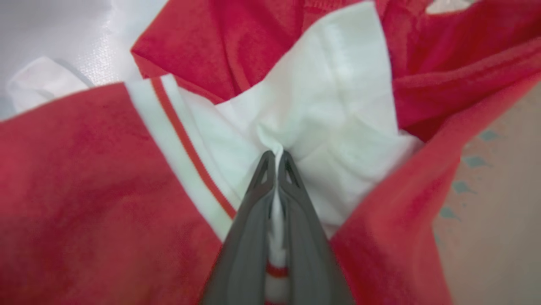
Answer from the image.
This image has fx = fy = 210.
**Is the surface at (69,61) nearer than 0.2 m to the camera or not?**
yep

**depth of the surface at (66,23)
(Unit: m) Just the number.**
0.111

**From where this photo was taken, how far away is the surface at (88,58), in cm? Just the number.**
11.2

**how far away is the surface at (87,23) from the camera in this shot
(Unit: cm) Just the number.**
11.2

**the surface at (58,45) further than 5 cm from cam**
yep

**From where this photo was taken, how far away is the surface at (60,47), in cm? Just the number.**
11.0

